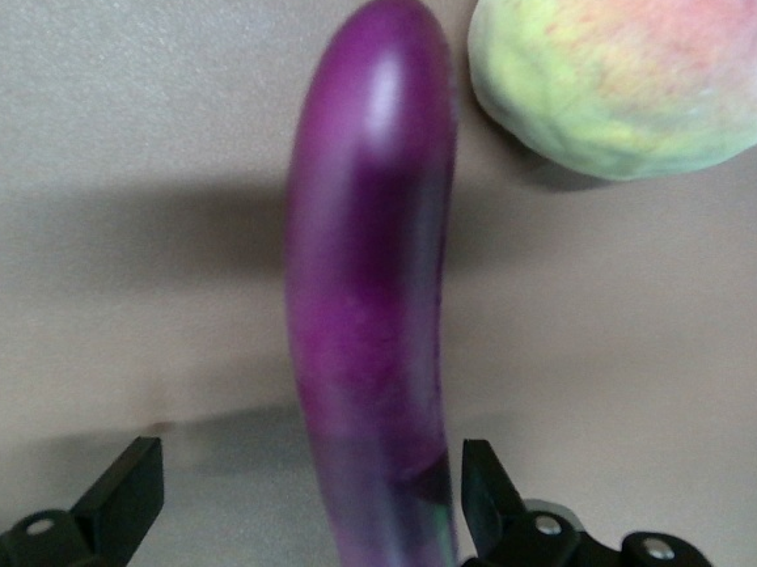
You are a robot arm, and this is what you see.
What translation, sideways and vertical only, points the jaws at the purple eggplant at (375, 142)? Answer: Right 17 mm; up 91 mm
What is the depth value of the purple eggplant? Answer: 107 mm
